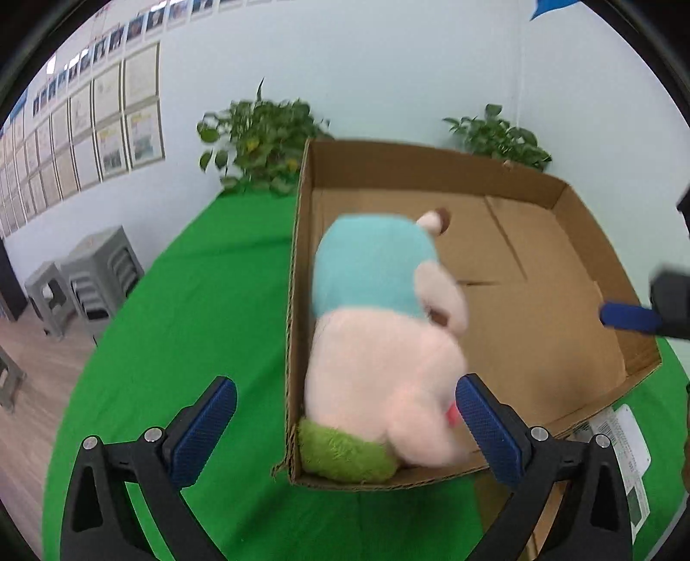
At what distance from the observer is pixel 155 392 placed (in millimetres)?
224

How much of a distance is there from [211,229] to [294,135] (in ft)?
1.46

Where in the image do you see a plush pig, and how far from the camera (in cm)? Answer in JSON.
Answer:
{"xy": [383, 345], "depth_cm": 14.3}

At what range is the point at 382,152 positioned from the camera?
0.31m

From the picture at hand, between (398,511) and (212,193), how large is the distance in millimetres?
1276

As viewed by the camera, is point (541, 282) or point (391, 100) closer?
point (541, 282)

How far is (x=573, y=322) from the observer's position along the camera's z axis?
0.826 feet

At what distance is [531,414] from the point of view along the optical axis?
19.3 centimetres

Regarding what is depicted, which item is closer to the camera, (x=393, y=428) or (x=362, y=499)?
(x=393, y=428)

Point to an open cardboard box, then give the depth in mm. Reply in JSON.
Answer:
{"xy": [539, 275], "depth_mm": 286}

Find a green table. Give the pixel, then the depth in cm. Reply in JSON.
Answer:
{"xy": [194, 328], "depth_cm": 30.1}

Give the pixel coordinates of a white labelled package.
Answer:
(625,445)

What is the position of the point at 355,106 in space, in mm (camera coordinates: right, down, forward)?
(39, -761, 850)

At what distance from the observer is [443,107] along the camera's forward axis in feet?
2.75

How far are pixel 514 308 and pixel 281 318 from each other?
0.905 feet

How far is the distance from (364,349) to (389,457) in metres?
0.06

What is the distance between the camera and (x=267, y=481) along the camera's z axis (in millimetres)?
171

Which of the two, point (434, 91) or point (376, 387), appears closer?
point (376, 387)

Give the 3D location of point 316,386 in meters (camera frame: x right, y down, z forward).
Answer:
(-0.016, 0.047, 0.141)

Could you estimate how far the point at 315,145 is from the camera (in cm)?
29.4

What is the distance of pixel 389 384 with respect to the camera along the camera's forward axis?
13.5 cm
